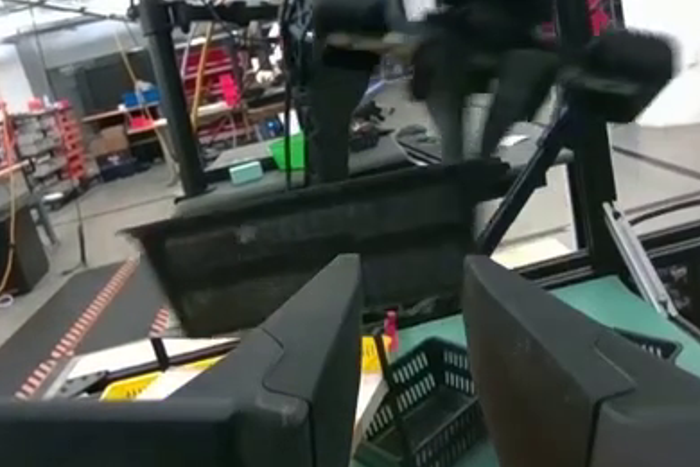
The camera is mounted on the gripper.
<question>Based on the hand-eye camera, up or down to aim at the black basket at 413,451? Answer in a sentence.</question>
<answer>Go down.</answer>
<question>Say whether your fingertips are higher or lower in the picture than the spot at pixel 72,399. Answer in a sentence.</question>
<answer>The fingertips are higher in the picture.</answer>
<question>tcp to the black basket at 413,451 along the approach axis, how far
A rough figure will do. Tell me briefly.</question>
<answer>Around 270 mm to go.</answer>
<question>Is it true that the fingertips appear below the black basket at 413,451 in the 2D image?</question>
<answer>No.</answer>
